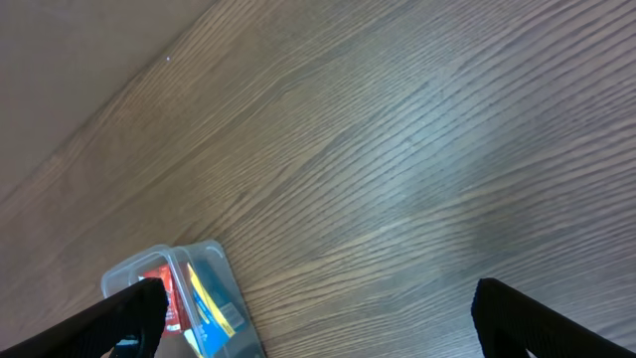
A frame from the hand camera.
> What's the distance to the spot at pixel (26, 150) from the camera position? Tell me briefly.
Somewhere near 0.564 m.
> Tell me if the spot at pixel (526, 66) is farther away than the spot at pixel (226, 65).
No.
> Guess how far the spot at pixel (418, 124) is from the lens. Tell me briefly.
Maybe 0.355 m.
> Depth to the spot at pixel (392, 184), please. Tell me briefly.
It's roughly 0.369 m from the lens.
